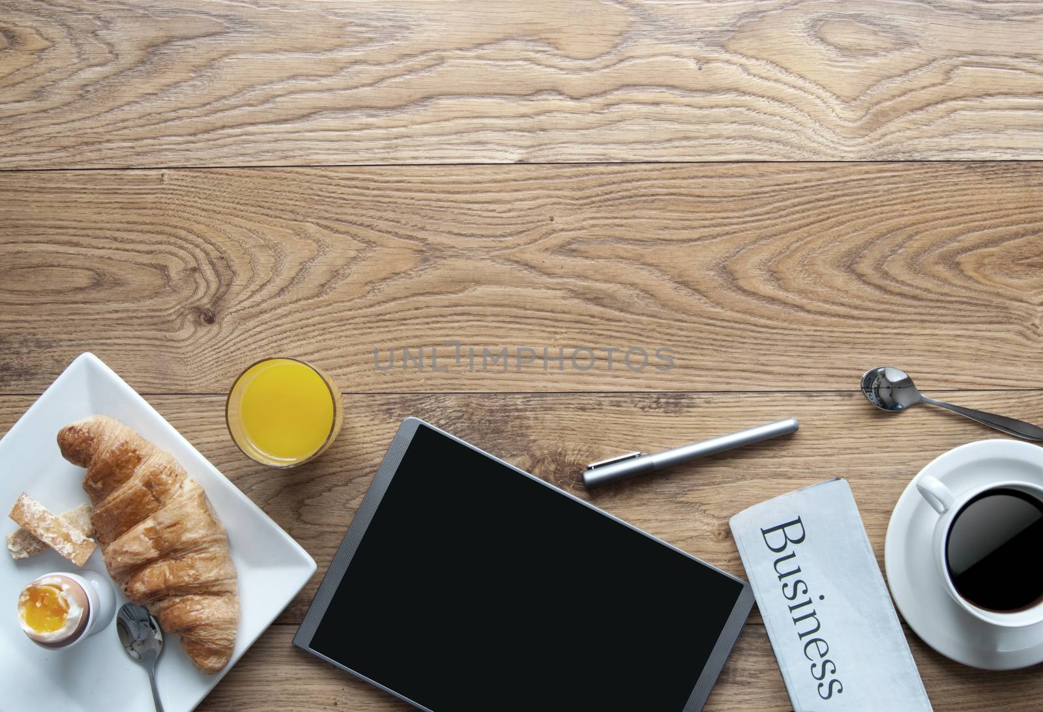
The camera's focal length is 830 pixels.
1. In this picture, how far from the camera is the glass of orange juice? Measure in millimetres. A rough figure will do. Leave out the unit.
519
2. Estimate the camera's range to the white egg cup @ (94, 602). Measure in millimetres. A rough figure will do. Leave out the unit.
505
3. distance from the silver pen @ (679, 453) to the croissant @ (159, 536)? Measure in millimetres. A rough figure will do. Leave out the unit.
323
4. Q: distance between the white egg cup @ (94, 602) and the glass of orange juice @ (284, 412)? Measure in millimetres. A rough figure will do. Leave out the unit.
160
